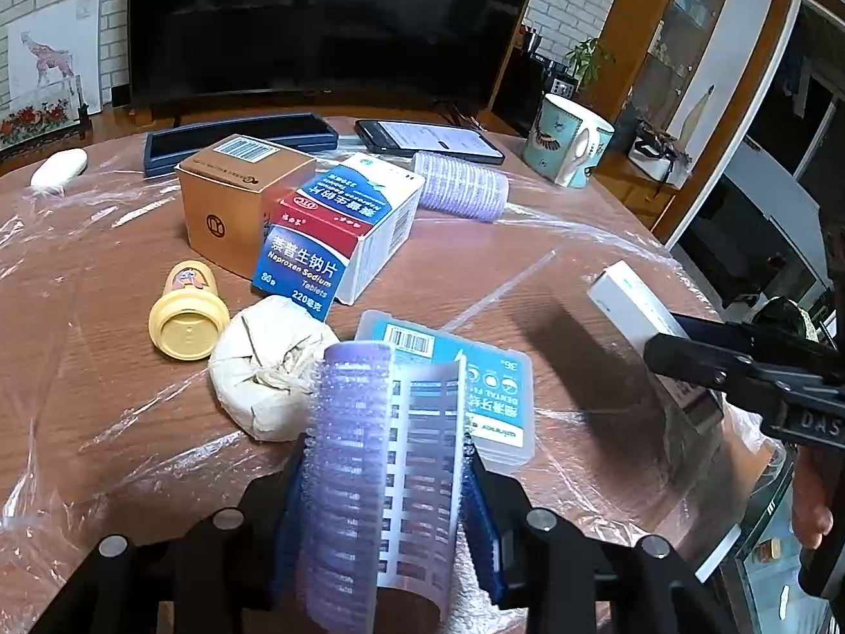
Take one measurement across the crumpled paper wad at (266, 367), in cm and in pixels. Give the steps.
Actual span ≈ 5.6 cm
Edges: (243, 430), (292, 300)
Apparent span = sqrt((292 - 243)^2 + (430 - 300)^2) = 139 px
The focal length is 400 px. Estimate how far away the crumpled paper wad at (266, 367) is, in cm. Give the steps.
Distance from the camera = focal length * actual span / apparent span = 400 * 5.6 / 139 = 16.1 cm
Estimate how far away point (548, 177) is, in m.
0.367
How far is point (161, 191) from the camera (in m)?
0.235
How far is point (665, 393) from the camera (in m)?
0.215
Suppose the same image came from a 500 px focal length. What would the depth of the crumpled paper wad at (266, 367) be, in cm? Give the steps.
Distance from the camera = focal length * actual span / apparent span = 500 * 5.6 / 139 = 20.1 cm
